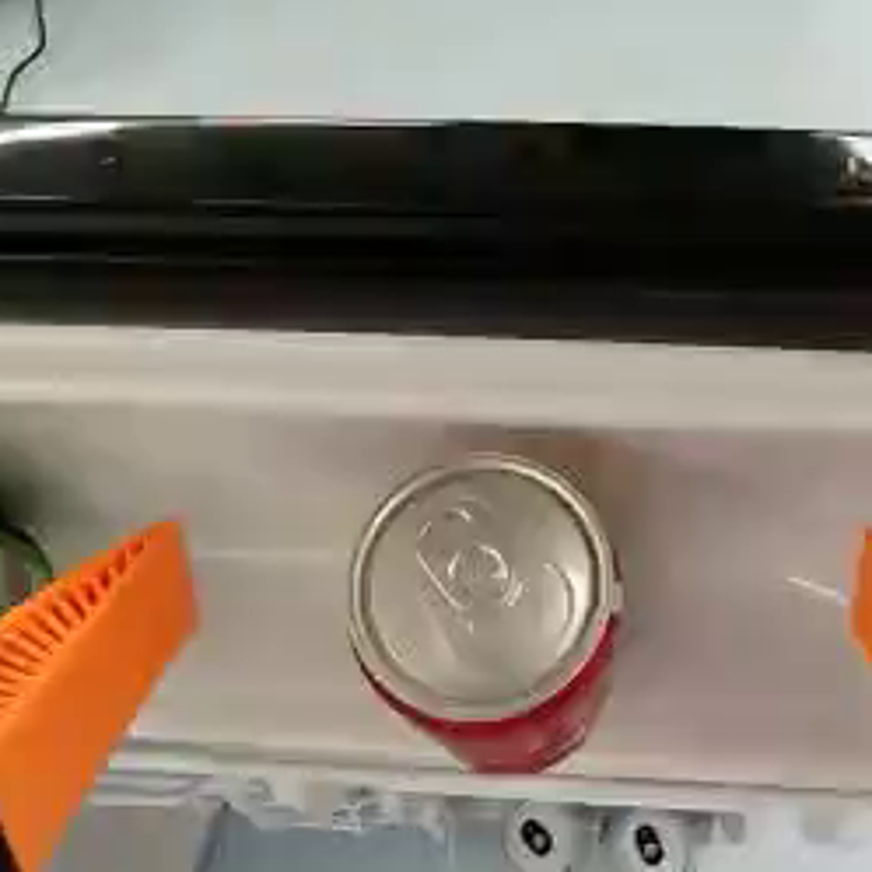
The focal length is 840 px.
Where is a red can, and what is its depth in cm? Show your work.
Pixel: (481, 569)
Edges: (351, 614), (618, 614)
Size in the image = 618 − 351 = 267 px
Actual size ≈ 5.2 cm
Depth = focal length × actual size / size in the image = 840 × 5.2 / 267 = 16.4 cm
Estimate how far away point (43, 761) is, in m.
0.124
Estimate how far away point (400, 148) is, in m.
0.126
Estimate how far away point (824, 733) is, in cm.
22.7
